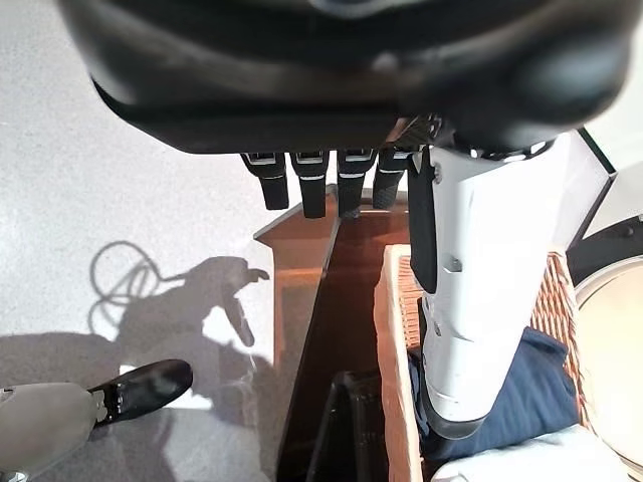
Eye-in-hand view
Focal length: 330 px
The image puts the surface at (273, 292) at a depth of 61.5 cm.
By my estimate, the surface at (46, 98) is 55.8 cm from the camera.
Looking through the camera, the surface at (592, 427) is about 31.0 cm away.
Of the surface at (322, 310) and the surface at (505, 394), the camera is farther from the surface at (322, 310).
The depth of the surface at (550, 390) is 28.6 cm.
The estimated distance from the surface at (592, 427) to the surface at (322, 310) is 28.5 cm.
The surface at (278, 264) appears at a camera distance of 63.8 cm.
